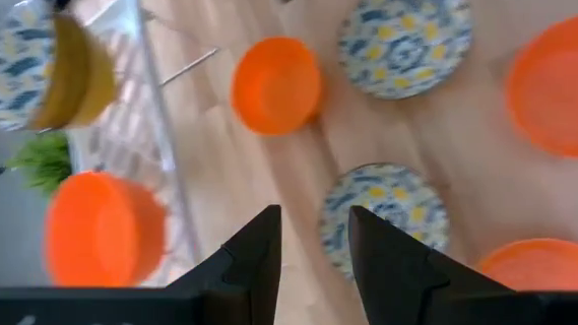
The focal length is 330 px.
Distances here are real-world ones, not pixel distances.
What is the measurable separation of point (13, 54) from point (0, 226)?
2657mm

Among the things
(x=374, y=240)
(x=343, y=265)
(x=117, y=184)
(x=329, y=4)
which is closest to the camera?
(x=374, y=240)

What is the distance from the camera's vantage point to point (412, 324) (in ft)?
0.211

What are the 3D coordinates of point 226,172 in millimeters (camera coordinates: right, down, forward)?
(-90, 14, 469)

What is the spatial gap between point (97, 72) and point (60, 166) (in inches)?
8.39

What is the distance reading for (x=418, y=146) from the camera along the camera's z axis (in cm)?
35.8

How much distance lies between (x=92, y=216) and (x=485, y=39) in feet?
1.430

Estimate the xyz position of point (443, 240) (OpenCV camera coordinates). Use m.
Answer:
(0.138, 0.070, 0.292)

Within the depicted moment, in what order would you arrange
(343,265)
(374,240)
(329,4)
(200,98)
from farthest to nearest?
(200,98) → (329,4) → (343,265) → (374,240)

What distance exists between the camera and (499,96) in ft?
1.073

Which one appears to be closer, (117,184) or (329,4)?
(117,184)

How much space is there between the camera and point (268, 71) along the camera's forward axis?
1.431 feet

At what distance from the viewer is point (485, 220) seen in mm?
326

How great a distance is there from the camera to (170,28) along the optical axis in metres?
0.534

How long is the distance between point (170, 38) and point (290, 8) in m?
0.215

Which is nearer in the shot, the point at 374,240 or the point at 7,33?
the point at 374,240

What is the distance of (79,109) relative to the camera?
11.88 inches

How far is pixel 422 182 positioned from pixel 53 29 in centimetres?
34.7

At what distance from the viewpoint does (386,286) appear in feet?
0.249

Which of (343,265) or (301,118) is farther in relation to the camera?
(301,118)

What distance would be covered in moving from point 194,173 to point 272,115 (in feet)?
0.509

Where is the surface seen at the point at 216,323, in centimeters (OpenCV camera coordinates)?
(-0.8, 1.9, 3.8)

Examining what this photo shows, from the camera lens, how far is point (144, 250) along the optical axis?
26.7cm
